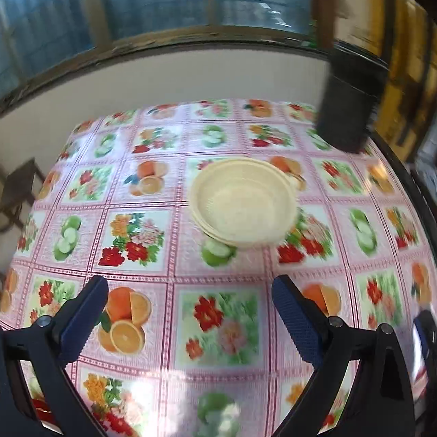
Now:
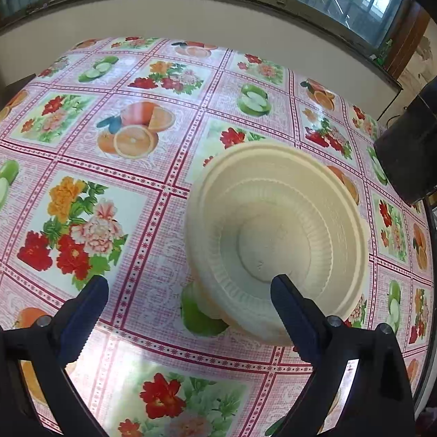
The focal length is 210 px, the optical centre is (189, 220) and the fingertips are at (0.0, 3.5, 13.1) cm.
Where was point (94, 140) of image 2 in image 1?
[126, 191]
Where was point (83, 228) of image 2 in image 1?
[138, 236]
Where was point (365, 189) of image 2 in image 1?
[307, 159]
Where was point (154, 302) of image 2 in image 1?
[187, 257]
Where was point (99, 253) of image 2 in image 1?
[151, 244]
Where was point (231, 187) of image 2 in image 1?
[209, 190]
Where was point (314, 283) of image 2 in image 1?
[274, 224]
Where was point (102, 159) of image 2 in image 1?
[136, 200]
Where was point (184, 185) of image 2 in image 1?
[186, 199]
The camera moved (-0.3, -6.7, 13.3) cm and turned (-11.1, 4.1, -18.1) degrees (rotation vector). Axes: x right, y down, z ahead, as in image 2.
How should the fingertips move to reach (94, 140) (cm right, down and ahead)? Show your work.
Same point in image 1: (126, 191)
Lens distortion: too large to triangulate
Depth ~ 18.9 cm
Right of the camera ~ -9.8 cm
Down from the camera ~ -8.2 cm
From the fingertips = (right, down, depth) - fingertips = (-9.8, -8.2, 18.9) - (0.0, 3.5, 13.1) = (-9.8, -11.7, 5.8) cm
Would closing now pinch that exact spot? no
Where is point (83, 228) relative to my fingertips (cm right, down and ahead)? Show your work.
Same point in image 1: (138, 236)
Lens distortion: large, but it mostly cancels out here
Without the rotation = (138, 236) rotated by (11.1, -4.1, 18.1) degrees = (125, 176)
Shift in y = 176 - 228 = -52 px
Pixels from centre = 176 - 220 = -44 px
Depth = (focal length * move down - pixels from centre * move ahead) / shift = (210 * (-6.7) - (-44) * 13.3) / (-52) = (-1407 - (-585.2)) / (-52) = -821.8 / (-52) = 15.8 cm
Right of the camera ~ -8.7 cm
Down from the camera ~ 0.7 cm
From the fingertips = (right, down, depth) - fingertips = (-8.7, 0.7, 15.8) - (0.0, 3.5, 13.1) = (-8.7, -2.8, 2.7) cm
Would closing now pinch that exact spot? no
